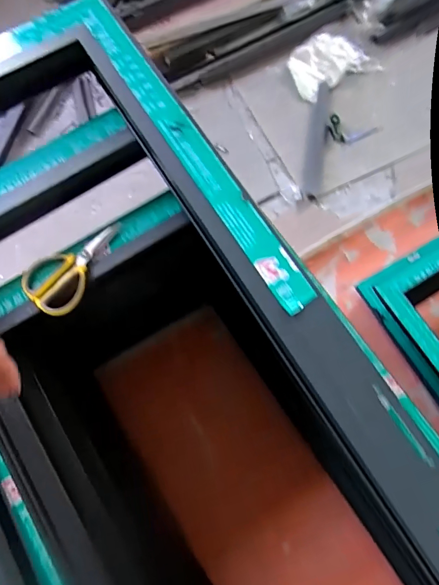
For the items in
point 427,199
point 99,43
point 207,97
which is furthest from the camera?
point 207,97

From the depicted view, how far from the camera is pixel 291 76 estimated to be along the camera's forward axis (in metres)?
1.233

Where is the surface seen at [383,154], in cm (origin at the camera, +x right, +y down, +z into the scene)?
(48.0, -40.6, 115.6)

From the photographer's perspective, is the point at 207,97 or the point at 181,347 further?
the point at 207,97

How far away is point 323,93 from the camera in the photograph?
1213 mm

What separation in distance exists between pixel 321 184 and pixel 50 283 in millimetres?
889

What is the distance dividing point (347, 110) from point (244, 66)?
1.173ft

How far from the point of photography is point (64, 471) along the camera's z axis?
576 mm

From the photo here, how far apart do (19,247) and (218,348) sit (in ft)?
2.013

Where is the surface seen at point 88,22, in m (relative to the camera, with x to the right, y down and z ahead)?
(-0.184, -0.379, 0.554)

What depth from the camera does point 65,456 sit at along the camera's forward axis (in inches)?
23.08

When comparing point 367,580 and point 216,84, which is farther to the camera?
point 216,84

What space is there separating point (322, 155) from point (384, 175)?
0.625 feet

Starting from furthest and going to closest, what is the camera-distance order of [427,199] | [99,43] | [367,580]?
1. [427,199]
2. [367,580]
3. [99,43]

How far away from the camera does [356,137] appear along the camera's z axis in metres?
1.182

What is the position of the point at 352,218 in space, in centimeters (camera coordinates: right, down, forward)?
(37.1, -20.7, 110.0)

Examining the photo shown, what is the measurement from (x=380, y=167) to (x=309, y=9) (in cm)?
56.9

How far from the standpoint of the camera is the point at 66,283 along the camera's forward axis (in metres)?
0.585

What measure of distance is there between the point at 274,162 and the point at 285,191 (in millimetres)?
99

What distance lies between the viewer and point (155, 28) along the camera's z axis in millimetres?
1190

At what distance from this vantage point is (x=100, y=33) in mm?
542

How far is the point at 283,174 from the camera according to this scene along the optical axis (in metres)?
1.137

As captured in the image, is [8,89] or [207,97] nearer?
[8,89]
